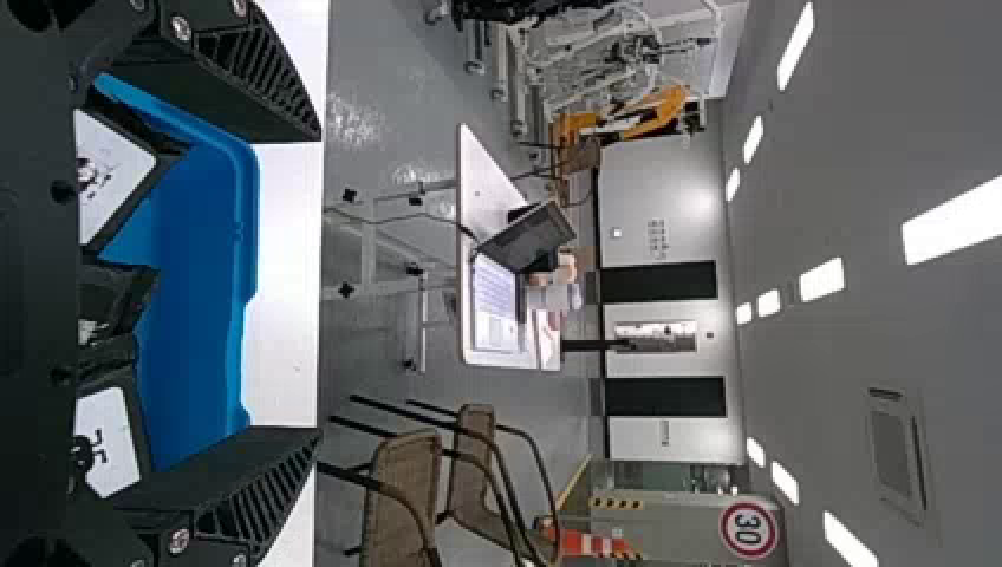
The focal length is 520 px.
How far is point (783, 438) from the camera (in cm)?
648.5
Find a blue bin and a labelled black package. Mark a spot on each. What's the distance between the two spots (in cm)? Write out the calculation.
Blue bin: at (190, 232), depth ≈ 37.9 cm
Labelled black package: at (116, 284), depth ≈ 30.8 cm
Offset across the image ≈ 3.8 cm
Depth offset = 37.9 - 30.8 = 7.1 cm
Total distance = √(offset across the image² + depth offset²) = √(3.8² + 7.1²) = 8.1 cm
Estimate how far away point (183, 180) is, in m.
0.384
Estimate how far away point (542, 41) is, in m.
4.952
